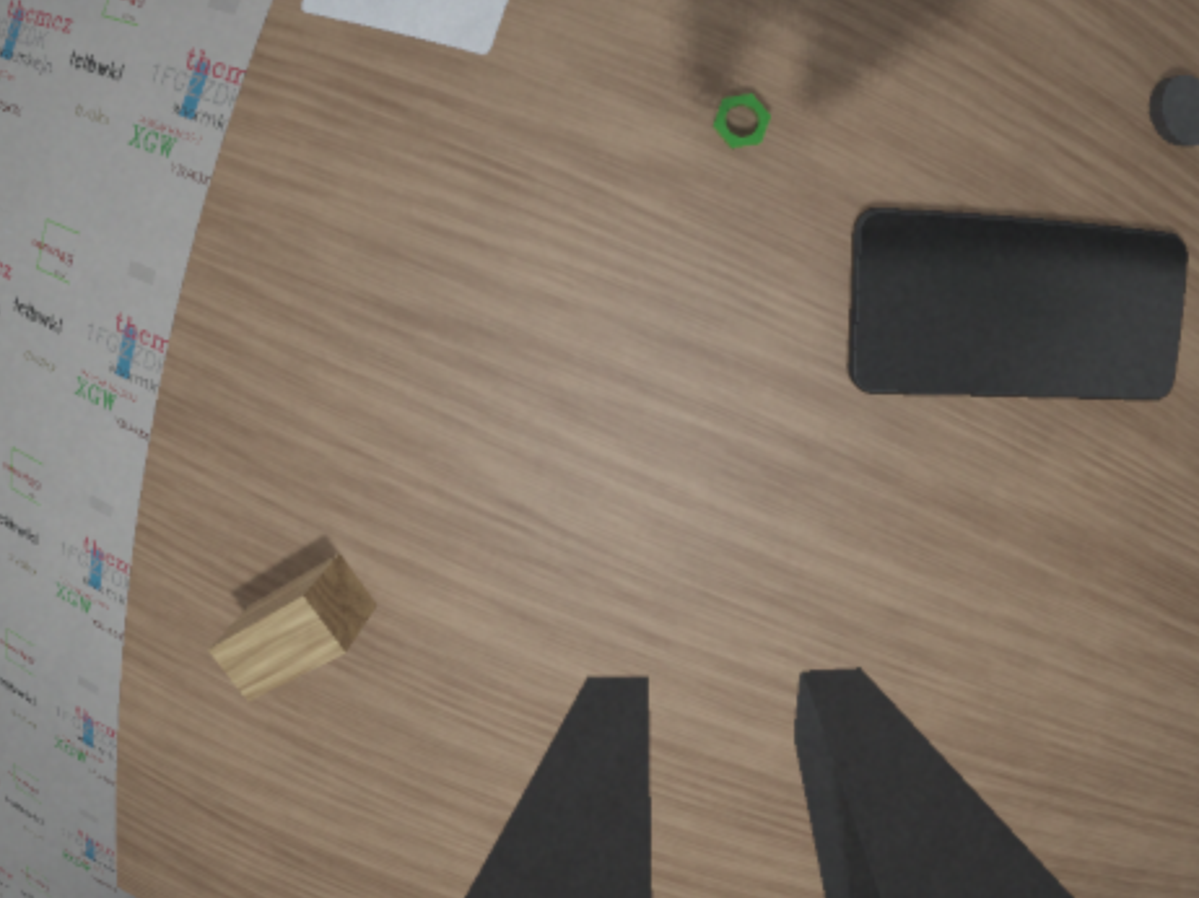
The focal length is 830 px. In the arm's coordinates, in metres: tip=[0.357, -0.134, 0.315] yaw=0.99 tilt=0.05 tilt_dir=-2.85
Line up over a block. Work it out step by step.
Block: pixel (294, 629)
Going straight down, the gripper lands at: (693, 355)
Gap right in the image ≈ -0.170 m
Gap up in the image ≈ -0.106 m
Image right, in the arm's axes = (cos(yaw), sin(yaw)) = (cos(0.99), sin(0.99)) = (0.549, 0.836)
Image up, in the arm's axes = (-sin(yaw), cos(yaw)) = (-0.836, 0.549)
Move = gap right × image right + gap up × image up = -0.170 × (0.549, 0.836) + (-0.106) × (-0.836, 0.549) = (-0.005, -0.200) m
New position = tip + move = (0.357, -0.134) + (-0.005, -0.200) = (0.352, -0.334) m
Length of the move = √((-0.005)² + (-0.200)²) = 0.200 m
Lined up already (within 0.02 m)? 0.200 ≥ 0.02, so no
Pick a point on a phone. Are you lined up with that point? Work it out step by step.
Phone: pixel (1013, 307)
Going straight down, the gripper lands at: (693, 355)
Gap right in the image ≈ 0.131 m
Gap up in the image ≈ 0.023 m
Image right, in the arm's axes = (cos(yaw), sin(yaw)) = (cos(0.99), sin(0.99)) = (0.549, 0.836)
Image up, in the arm's axes = (-sin(yaw), cos(yaw)) = (-0.836, 0.549)
Move = gap right × image right + gap up × image up = 0.131 × (0.549, 0.836) + 0.023 × (-0.836, 0.549) = (0.053, 0.122) m
New position = tip + move = (0.357, -0.134) + (0.053, 0.122) = (0.410, -0.012) m
Length of the move = √(0.053² + 0.122²) = 0.133 m
Lined up (within 0.02 m)? 0.133 ≥ 0.02, so no
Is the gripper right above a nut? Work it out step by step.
Nut: pixel (748, 105)
Going straight down, the gripper lands at: (693, 355)
Gap right in the image ≈ 0.022 m
Gap up in the image ≈ 0.098 m
Image right, in the arm's axes = (cos(yaw), sin(yaw)) = (cos(0.99), sin(0.99)) = (0.549, 0.836)
Image up, in the arm's axes = (-sin(yaw), cos(yaw)) = (-0.836, 0.549)
Move = gap right × image right + gap up × image up = 0.022 × (0.549, 0.836) + 0.098 × (-0.836, 0.549) = (-0.070, 0.072) m
New position = tip + move = (0.357, -0.134) + (-0.070, 0.072) = (0.287, -0.062) m
Length of the move = √((-0.070)² + 0.072²) = 0.100 m
Lined up (within 0.02 m)? 0.100 ≥ 0.02, so no
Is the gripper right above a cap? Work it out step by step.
Cap: pixel (1182, 110)
Going straight down, the gripper lands at: (693, 355)
Gap right in the image ≈ 0.208 m
Gap up in the image ≈ 0.111 m
Image right, in the arm's axes = (cos(yaw), sin(yaw)) = (cos(0.99), sin(0.99)) = (0.549, 0.836)
Image up, in the arm's axes = (-sin(yaw), cos(yaw)) = (-0.836, 0.549)
Move = gap right × image right + gap up × image up = 0.208 × (0.549, 0.836) + 0.111 × (-0.836, 0.549) = (0.021, 0.235) m
New position = tip + move = (0.357, -0.134) + (0.021, 0.235) = (0.378, 0.101) m
Length of the move = √(0.021² + 0.235²) = 0.236 m
Lined up (within 0.02 m)? 0.236 ≥ 0.02, so no
